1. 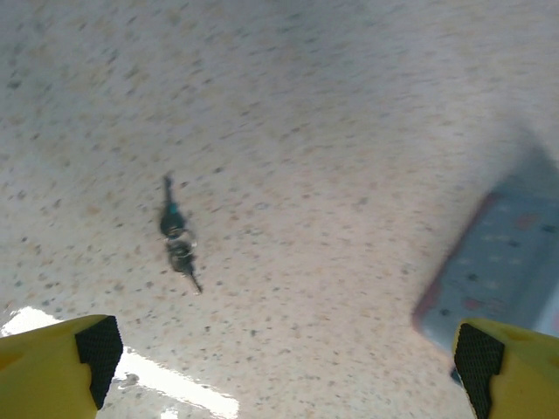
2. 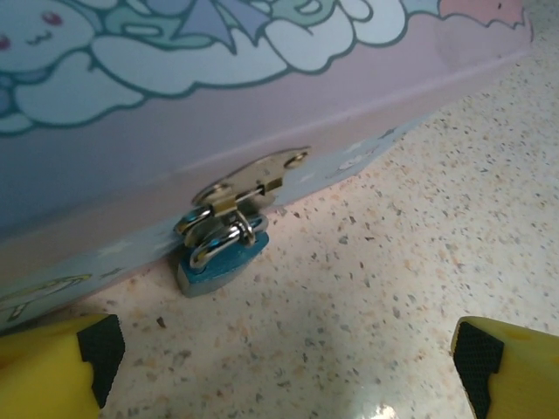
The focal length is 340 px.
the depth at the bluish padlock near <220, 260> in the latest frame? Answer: 91 millimeters
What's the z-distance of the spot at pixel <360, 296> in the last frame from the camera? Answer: 127 millimeters
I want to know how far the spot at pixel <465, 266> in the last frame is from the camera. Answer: 149 millimeters
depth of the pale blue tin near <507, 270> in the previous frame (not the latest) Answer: 216 millimeters
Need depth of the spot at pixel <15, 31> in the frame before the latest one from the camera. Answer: 137 millimeters
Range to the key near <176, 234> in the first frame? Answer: 174 millimeters
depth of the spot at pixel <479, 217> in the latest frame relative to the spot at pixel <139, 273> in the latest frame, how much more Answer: 58 millimeters
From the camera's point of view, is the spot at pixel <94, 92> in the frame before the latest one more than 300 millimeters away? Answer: nope
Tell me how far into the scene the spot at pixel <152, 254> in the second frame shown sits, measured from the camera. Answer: 90 millimeters
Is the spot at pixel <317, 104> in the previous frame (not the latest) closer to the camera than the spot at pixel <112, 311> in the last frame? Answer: nope
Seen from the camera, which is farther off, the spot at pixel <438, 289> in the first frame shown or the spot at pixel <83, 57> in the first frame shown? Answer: the spot at pixel <438, 289> in the first frame shown
